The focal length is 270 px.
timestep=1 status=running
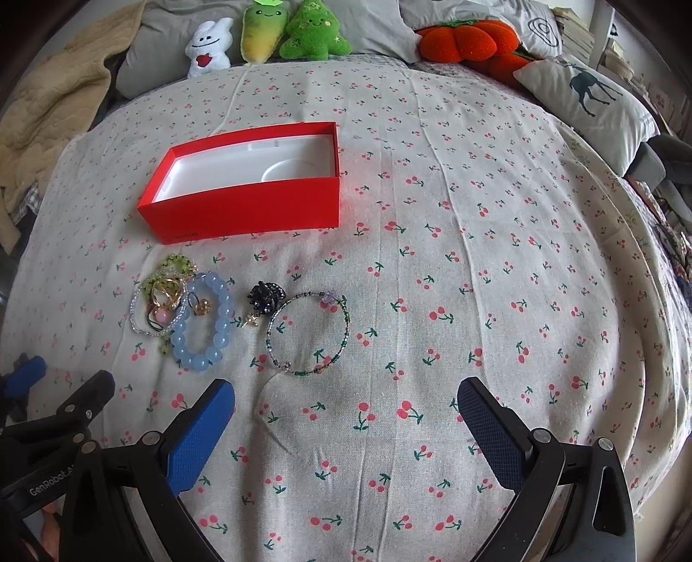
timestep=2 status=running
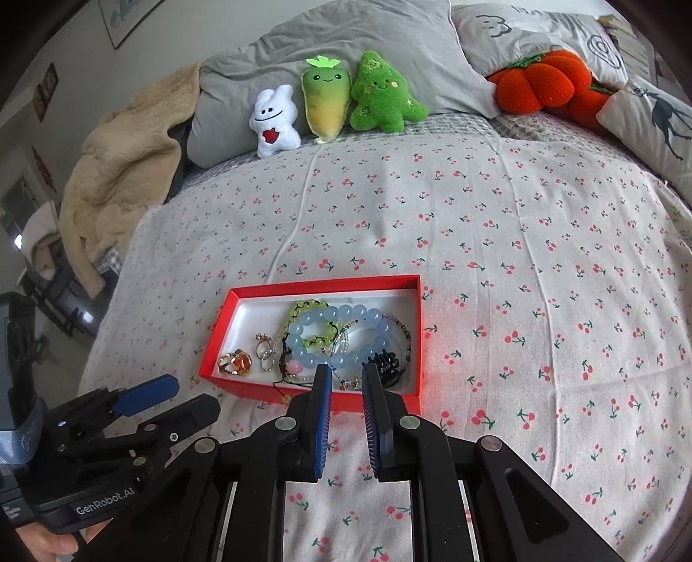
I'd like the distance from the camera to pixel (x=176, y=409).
0.115 m

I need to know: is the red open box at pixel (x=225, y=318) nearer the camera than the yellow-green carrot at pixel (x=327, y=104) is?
yes

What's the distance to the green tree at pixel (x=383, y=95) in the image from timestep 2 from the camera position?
0.412 m

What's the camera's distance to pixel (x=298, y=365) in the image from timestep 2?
0.195 m

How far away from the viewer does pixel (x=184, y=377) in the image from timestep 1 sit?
0.162 m

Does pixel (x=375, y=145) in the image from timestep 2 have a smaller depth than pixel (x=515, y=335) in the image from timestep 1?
no

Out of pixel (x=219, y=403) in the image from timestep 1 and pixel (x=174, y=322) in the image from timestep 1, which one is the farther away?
pixel (x=174, y=322) in the image from timestep 1

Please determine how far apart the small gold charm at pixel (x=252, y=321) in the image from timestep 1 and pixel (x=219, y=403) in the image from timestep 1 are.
0.101 m

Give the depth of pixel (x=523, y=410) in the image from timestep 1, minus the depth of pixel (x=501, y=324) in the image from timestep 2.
-0.047 m

